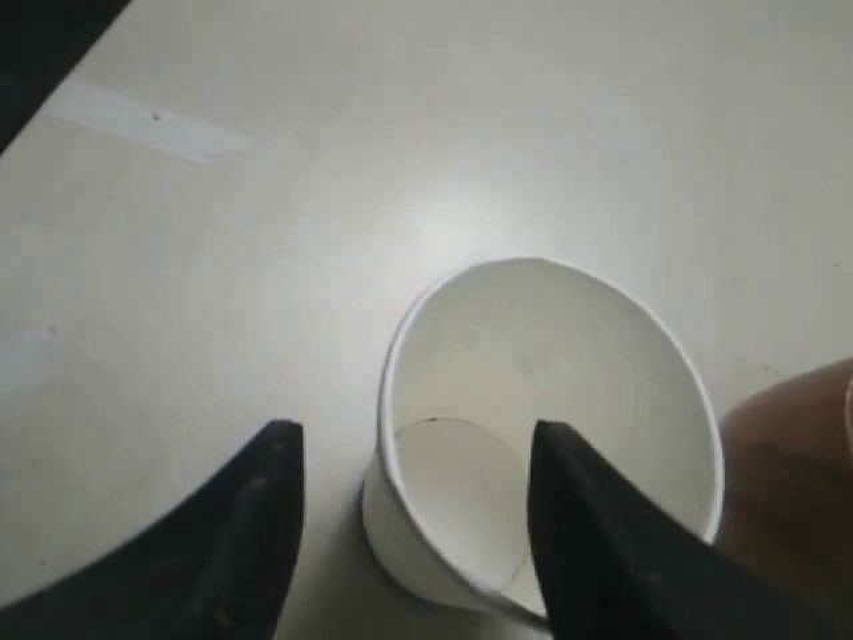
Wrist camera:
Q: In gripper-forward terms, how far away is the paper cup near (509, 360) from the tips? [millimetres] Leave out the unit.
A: 60
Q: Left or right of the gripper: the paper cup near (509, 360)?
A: right
